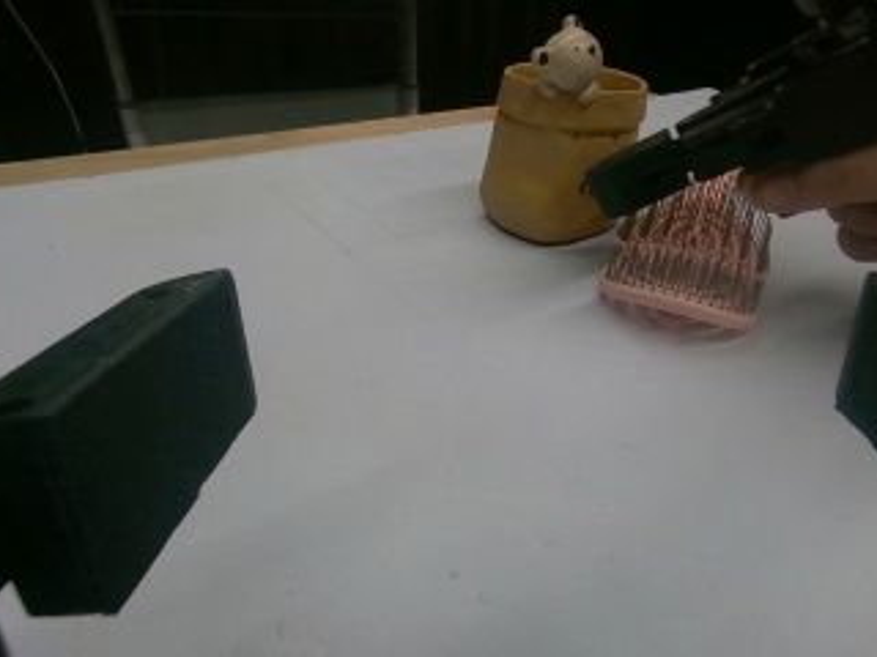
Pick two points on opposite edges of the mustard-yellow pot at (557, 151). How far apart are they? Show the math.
Physical span ≈ 9.8 cm
Edges: (528, 238), (592, 37)
Apparent span = √((592 - 528)² + (238 - 37)²) = 211 px
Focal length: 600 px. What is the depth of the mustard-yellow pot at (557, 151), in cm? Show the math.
Distance from the camera = focal length · physical span / apparent span = 600 · 9.8 / 211 = 27.9 cm
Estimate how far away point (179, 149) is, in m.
0.412
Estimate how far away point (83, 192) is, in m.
0.314
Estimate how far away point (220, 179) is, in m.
0.346
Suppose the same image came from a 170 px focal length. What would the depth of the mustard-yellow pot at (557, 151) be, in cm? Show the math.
Distance from the camera = focal length · physical span / apparent span = 170 · 9.8 / 211 = 7.9 cm
